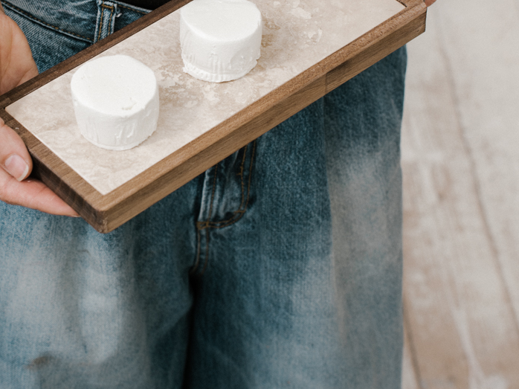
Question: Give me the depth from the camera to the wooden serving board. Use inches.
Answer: 32.8

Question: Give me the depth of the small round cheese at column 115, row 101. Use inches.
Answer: 31.3

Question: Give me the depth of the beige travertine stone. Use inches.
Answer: 33.2

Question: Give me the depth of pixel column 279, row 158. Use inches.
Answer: 38.1

